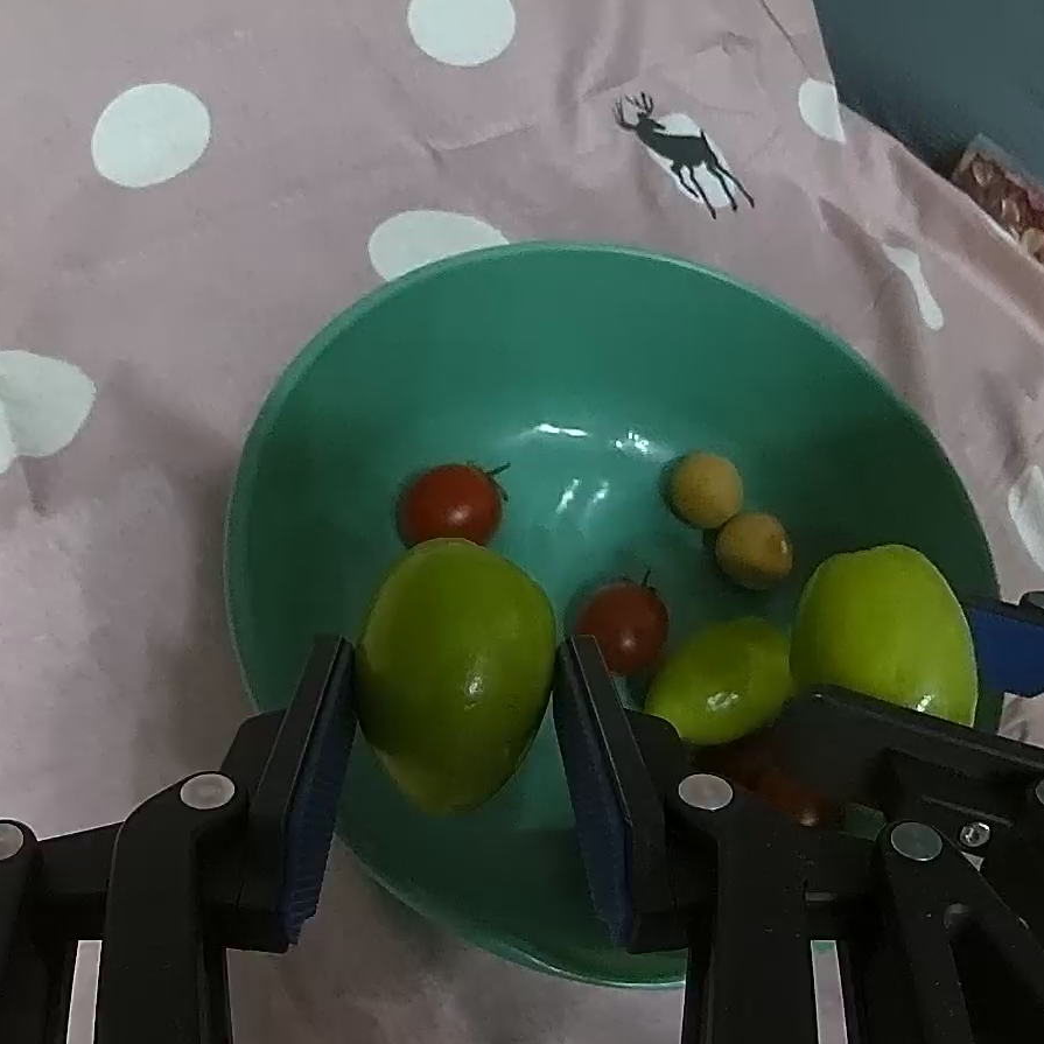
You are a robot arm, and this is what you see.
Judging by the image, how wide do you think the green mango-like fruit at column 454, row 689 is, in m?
0.032
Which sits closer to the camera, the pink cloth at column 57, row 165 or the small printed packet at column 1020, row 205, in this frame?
pink cloth
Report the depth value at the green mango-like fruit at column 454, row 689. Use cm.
10.5
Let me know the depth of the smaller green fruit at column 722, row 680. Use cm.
18.9
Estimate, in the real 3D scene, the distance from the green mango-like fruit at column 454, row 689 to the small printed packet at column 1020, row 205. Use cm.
58.1
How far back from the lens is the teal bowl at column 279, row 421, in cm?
17.0
